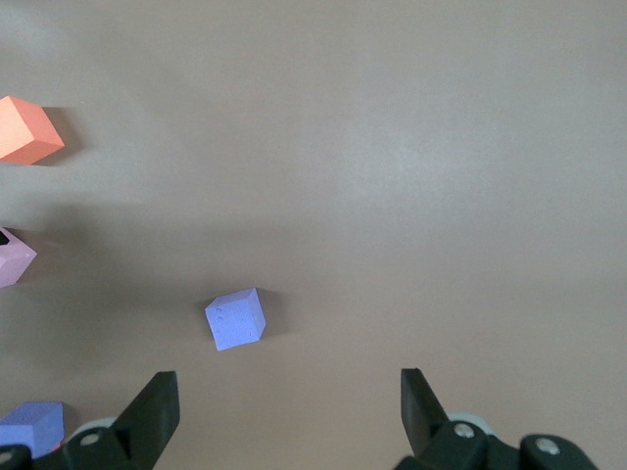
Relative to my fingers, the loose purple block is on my left.
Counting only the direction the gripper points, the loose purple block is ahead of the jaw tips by 32.7 centimetres.
